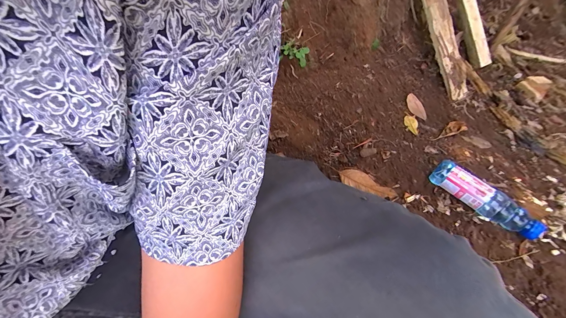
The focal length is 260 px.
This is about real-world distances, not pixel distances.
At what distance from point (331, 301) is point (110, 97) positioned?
0.212 metres

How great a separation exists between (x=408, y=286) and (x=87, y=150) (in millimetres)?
236

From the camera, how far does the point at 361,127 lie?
0.737m

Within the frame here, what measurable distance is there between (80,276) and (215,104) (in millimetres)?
179

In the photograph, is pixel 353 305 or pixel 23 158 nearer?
pixel 23 158

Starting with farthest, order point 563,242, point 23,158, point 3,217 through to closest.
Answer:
point 563,242 > point 3,217 > point 23,158

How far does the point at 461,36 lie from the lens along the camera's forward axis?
3.892ft

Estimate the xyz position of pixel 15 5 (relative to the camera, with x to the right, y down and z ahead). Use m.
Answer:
(-0.111, -0.064, 0.107)

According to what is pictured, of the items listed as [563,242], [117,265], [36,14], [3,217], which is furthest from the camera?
[563,242]

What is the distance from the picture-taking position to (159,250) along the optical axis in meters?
0.198

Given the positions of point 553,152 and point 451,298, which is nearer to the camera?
point 451,298

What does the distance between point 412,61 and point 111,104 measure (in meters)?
1.155

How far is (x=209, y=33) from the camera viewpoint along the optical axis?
12.7cm

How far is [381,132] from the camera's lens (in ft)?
2.459

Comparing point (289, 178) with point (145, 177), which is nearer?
point (145, 177)

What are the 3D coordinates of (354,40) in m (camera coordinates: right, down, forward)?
(0.242, -0.398, 0.869)

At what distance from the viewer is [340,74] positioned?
2.747 ft

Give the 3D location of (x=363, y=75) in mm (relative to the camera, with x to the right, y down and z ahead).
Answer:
(279, -288, 887)

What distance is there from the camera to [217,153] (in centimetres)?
16.0

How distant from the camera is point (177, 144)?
0.497ft

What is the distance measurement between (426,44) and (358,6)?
396mm

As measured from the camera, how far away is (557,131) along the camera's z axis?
1.010m

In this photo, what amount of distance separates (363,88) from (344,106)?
115 mm
